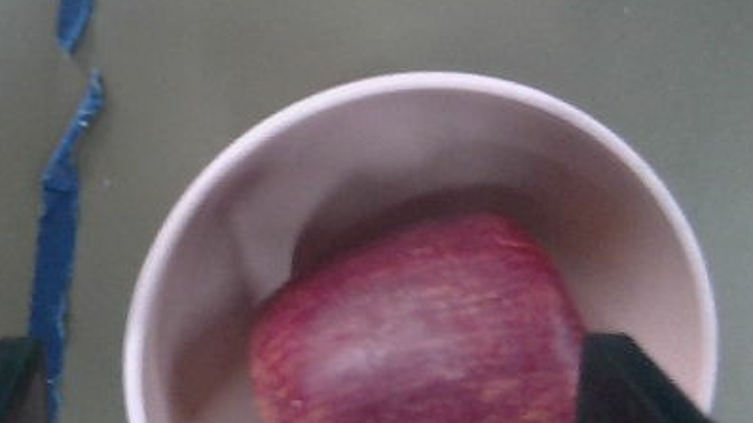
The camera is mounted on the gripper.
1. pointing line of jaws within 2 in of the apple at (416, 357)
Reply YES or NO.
YES
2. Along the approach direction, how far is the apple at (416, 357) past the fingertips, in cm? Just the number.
1.6
